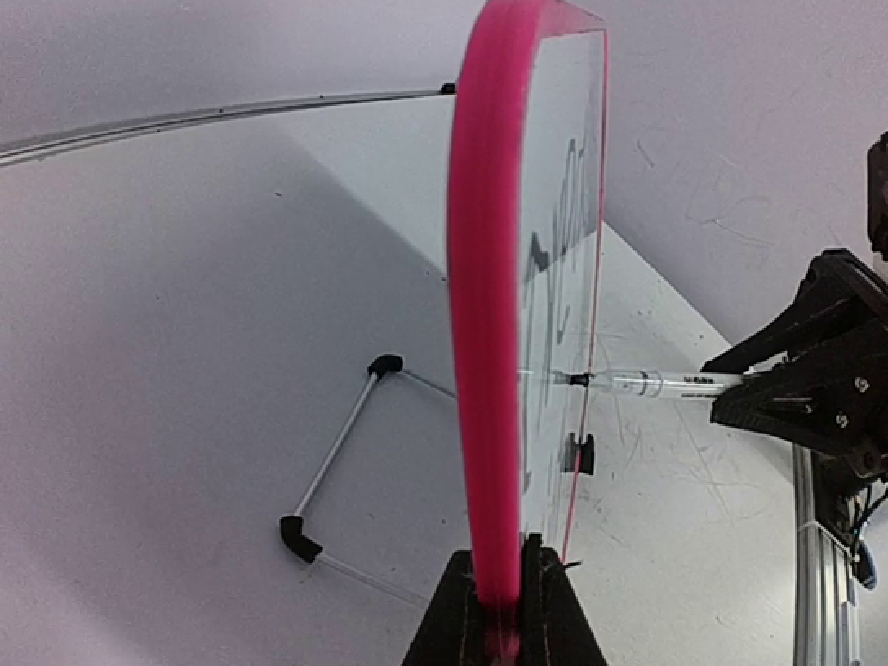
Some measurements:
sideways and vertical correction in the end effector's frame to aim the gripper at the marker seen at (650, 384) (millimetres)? right by 49 / down by 25
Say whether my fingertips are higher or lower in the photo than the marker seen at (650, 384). lower
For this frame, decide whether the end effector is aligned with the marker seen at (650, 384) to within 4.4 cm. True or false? false
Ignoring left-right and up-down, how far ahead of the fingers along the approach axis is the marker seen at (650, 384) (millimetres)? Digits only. 93
